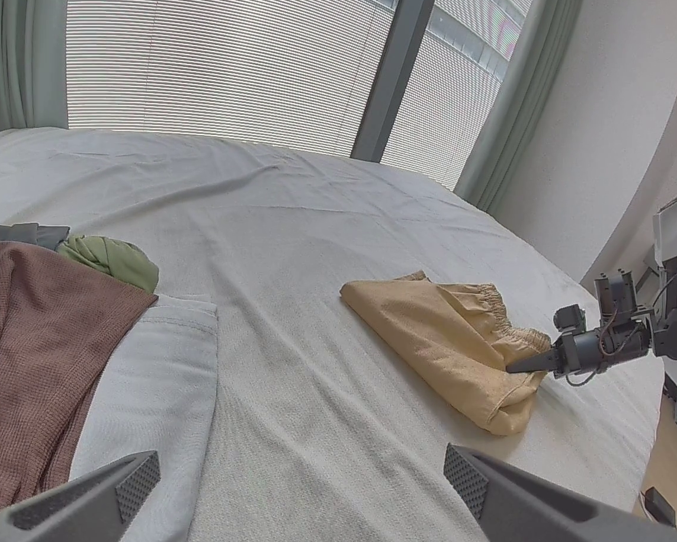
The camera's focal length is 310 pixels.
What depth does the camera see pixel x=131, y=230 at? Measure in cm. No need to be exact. Close to 40 cm.
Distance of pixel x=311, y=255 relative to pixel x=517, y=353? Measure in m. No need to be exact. Around 0.34 m, point to point.
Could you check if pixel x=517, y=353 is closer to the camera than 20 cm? no
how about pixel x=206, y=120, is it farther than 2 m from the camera no
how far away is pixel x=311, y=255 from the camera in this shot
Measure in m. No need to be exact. That's 0.50 m.
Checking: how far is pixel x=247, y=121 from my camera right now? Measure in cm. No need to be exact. 120 cm.
